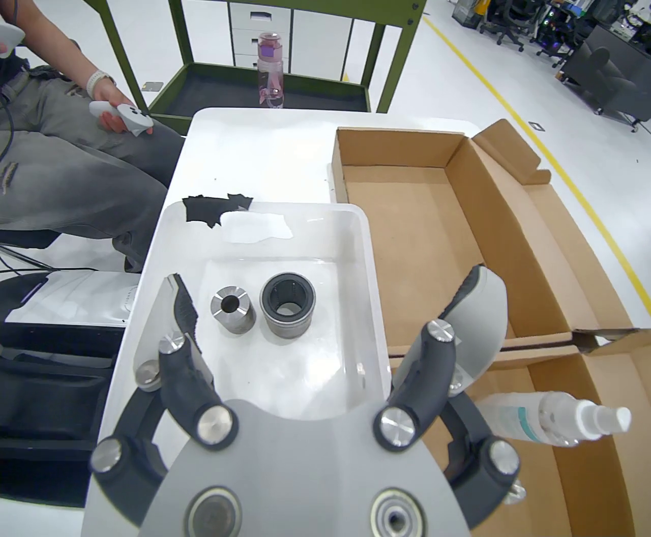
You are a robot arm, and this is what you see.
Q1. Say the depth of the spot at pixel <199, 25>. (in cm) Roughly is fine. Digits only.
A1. 216

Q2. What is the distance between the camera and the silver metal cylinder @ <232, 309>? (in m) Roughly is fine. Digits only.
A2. 0.25

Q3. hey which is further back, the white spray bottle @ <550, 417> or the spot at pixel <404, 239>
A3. spot at pixel <404, 239>

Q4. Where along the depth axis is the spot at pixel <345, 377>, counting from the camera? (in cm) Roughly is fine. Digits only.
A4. 26

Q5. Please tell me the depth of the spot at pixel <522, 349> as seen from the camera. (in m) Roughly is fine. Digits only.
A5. 0.22

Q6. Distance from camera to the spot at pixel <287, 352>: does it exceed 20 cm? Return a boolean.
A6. true

